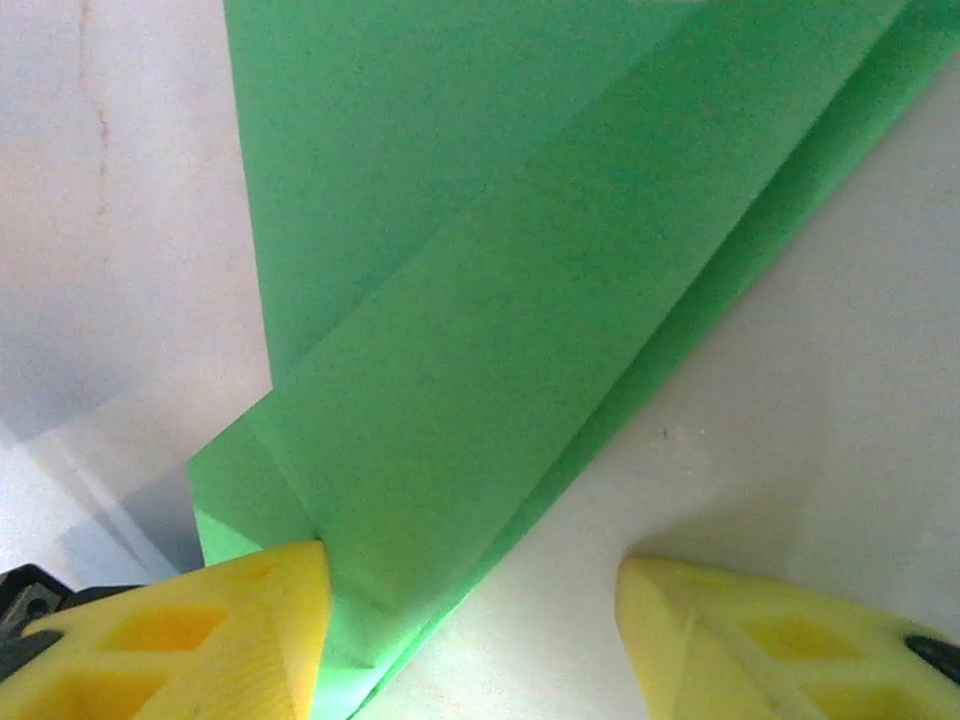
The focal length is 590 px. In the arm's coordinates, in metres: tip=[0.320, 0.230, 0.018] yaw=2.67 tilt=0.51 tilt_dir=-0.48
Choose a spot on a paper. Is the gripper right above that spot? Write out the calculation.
Paper: pixel (495, 300)
Going straight down, the gripper lands at: (502, 547)
Error right in the picture ≈ -0.001 m
Error up in the picture ≈ 0.044 m
Picture right, in the arm's axes = (cos(yaw), sin(yaw)) = (cos(2.67), sin(2.67)) = (-0.891, 0.454)
Picture up, in the arm's axes = (-sin(yaw), cos(yaw)) = (-0.454, -0.891)
Move = error right × picture right + error up × picture up = -0.001 × (-0.891, 0.454) + 0.044 × (-0.454, -0.891) = (-0.019, -0.040) m
Goal = tip + move = (0.320, 0.230) + (-0.019, -0.040) = (0.301, 0.190) m
Length of the move = √((-0.019)² + (-0.040)²) = 0.044 m
Lined up (within 0.02 m)? 0.044 ≥ 0.02, so no
